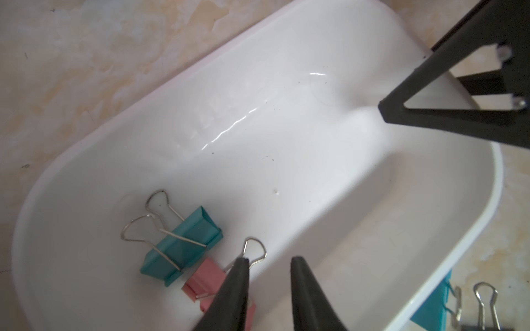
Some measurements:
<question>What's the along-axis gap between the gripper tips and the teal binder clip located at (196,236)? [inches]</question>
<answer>About 1.5 inches.</answer>
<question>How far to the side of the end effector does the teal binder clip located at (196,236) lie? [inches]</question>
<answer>Left 2.1 inches.</answer>
